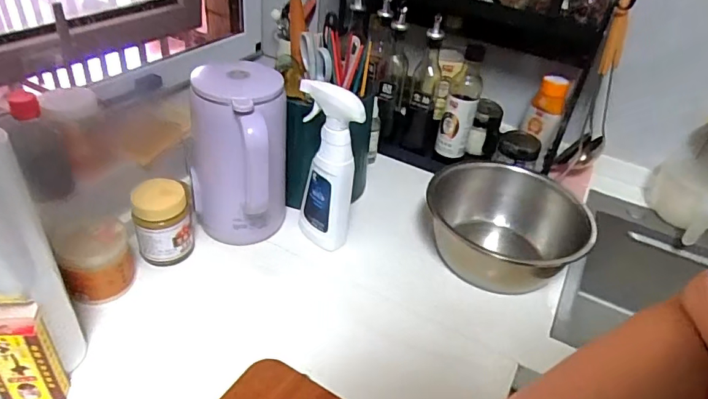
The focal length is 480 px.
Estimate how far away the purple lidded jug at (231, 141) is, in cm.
71.1
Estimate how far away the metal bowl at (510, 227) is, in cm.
77.1
